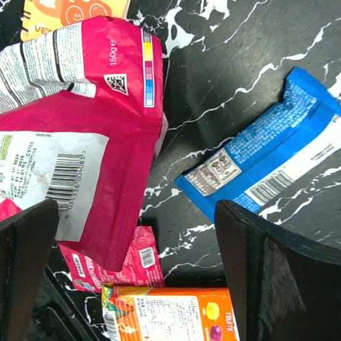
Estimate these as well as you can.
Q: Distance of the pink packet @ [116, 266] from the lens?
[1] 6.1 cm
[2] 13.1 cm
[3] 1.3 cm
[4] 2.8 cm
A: [2]
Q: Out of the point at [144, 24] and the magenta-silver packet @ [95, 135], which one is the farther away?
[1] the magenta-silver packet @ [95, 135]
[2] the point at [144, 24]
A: [2]
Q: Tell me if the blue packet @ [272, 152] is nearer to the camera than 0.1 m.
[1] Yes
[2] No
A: [2]
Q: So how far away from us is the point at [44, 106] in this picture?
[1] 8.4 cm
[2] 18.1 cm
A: [2]
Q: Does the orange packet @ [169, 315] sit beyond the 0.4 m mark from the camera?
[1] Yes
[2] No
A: [2]
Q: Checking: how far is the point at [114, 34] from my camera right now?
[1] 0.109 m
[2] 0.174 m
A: [2]
